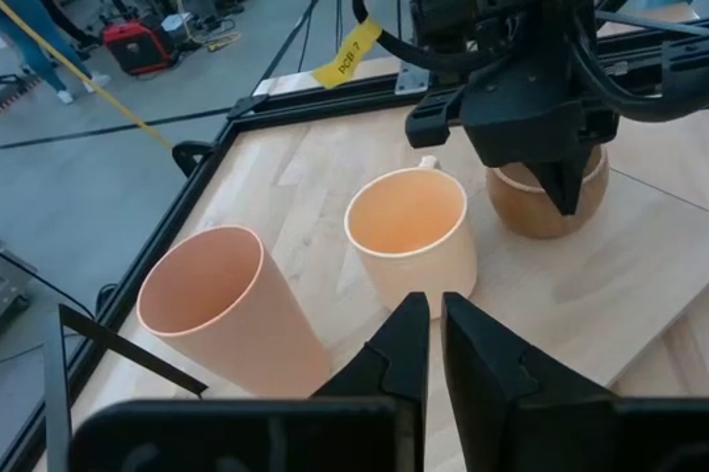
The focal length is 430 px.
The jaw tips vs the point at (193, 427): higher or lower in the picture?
higher
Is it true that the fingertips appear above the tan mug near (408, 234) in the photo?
no
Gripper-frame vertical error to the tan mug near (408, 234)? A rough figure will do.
down: 2 in
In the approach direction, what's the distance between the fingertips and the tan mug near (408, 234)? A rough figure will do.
9 in
